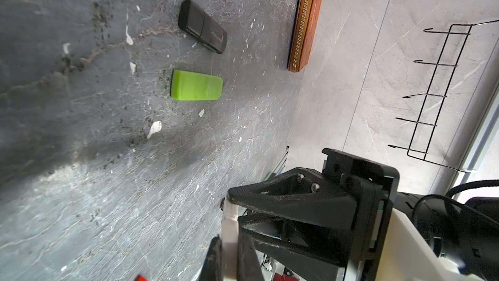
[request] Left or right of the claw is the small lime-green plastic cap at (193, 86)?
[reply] The answer is left.
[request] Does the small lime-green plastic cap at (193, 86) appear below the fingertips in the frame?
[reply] No.
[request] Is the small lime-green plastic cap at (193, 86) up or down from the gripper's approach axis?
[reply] For pointing at the small lime-green plastic cap at (193, 86), the required vertical shift in the gripper's own frame is up.
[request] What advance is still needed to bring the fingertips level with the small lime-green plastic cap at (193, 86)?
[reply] The small lime-green plastic cap at (193, 86) is 3.1in ahead.
